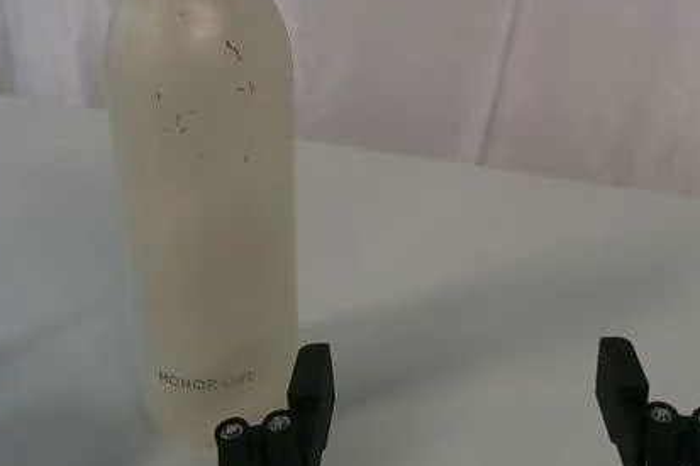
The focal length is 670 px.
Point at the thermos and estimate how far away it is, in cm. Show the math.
Pixel: (205, 155)
Edges: (115, 153), (294, 150)
Span in the image = √((294 − 115)² + (153 − 150)²) = 179 px
True span ≈ 6.2 cm
Depth = focal length × true span / span in the image = 670 × 6.2 / 179 = 23.2 cm
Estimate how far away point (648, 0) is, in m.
0.55
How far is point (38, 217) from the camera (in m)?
0.44
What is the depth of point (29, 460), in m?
0.27
